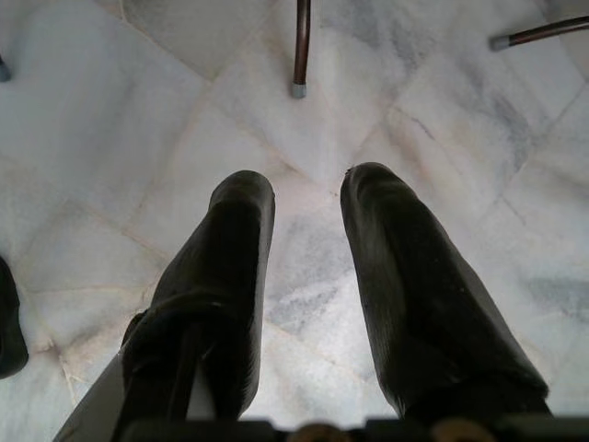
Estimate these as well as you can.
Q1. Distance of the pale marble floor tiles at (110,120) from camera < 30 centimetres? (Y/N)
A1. N

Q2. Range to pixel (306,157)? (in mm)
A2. 651 millimetres.

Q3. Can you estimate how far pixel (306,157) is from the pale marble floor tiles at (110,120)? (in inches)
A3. That's roughly 13.0 inches.

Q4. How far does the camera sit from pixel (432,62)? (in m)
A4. I'd estimate 0.690 metres.

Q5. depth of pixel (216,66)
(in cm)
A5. Somewhere near 63.0 centimetres.

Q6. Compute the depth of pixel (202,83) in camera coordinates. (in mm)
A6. The camera is 626 millimetres from pixel (202,83).

